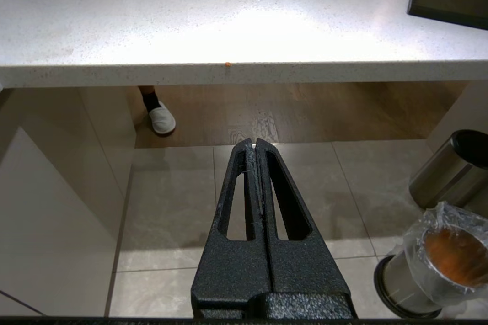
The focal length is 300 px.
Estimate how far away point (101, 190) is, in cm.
91.2
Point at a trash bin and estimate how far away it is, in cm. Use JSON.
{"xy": [473, 156], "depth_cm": 114.1}
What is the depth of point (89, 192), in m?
0.82
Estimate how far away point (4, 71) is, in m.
0.44
